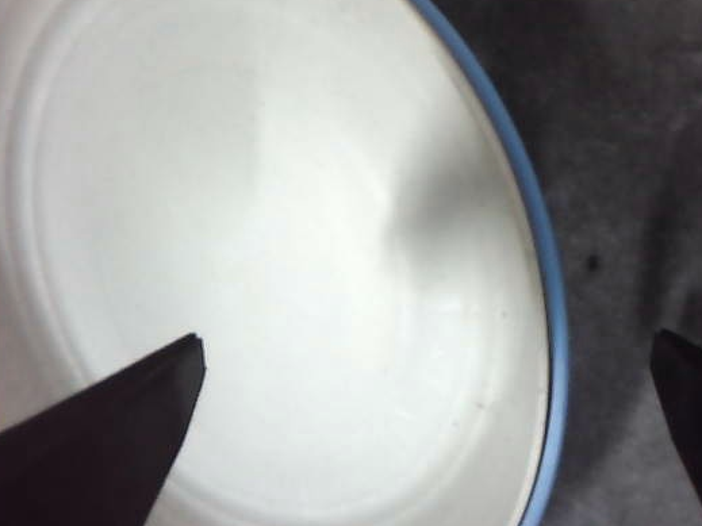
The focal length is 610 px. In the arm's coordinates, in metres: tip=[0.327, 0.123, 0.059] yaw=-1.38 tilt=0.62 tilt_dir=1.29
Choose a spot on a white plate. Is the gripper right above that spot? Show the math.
White plate: at (256, 222)
Where the gripper would land: (476, 328)
Offset right in the image ≈ -0.073 m
Offset up in the image ≈ 0.018 m
Image right, in the arm's axes = (cos(yaw), sin(yaw)) = (cos(-1.38), sin(-1.38)) = (0.190, -0.982)
Image up, in the arm's axes = (-sin(yaw), cos(yaw)) = (0.982, 0.190)
Move = offset right * image right + offset up * image up = -0.073 * (0.190, -0.982) + 0.018 * (0.982, 0.190) = (0.004, 0.075) m
Target = tip + move = (0.327, 0.123) + (0.004, 0.075) = (0.331, 0.198) m
Distance to move = sqrt(0.004^2 + 0.075^2) = 0.075 m
Lined up (within 0.02 m)? 0.075 >= 0.02, so no
